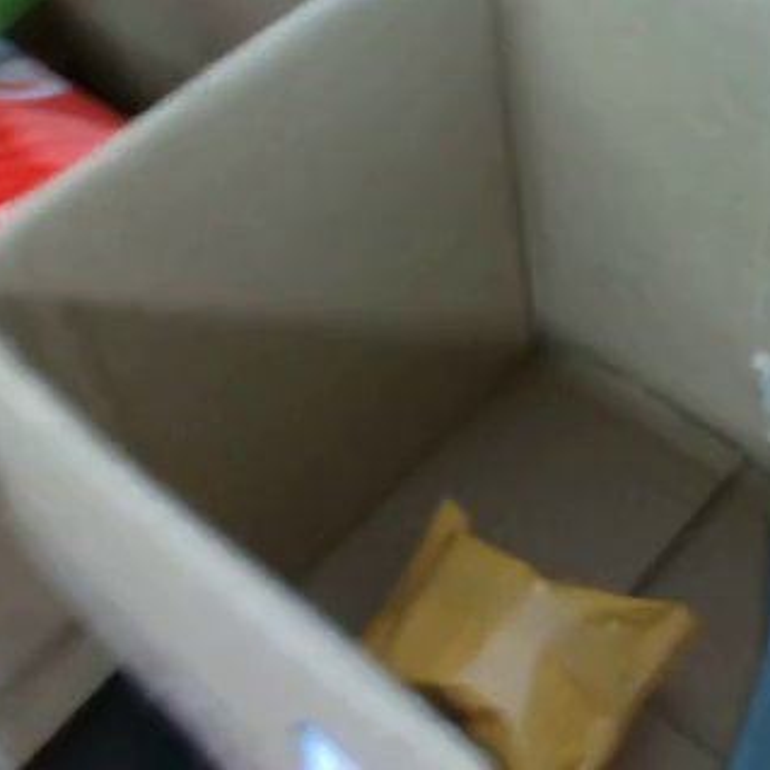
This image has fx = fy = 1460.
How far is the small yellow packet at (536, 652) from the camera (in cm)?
43.3
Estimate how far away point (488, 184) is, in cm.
42.9
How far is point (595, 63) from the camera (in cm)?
39.8
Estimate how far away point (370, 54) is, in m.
0.362
